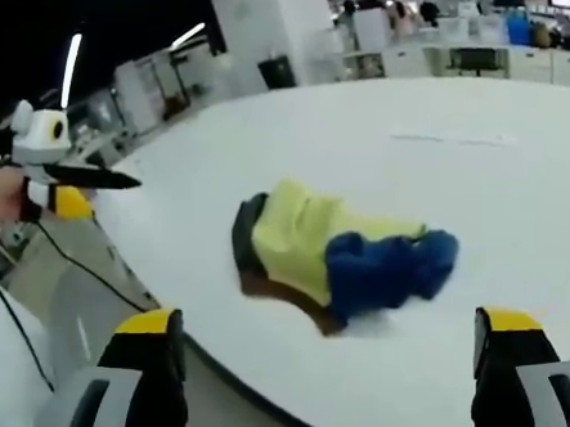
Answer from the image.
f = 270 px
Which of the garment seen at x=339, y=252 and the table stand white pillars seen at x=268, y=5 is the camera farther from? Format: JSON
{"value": "table stand white pillars"}
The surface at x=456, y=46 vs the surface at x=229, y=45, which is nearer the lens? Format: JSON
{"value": "surface at x=456, y=46"}
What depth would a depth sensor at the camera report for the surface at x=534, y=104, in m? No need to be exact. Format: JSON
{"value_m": 0.5}
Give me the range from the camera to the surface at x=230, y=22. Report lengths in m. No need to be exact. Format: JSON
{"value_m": 2.8}
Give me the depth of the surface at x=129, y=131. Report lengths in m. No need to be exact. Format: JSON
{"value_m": 5.6}
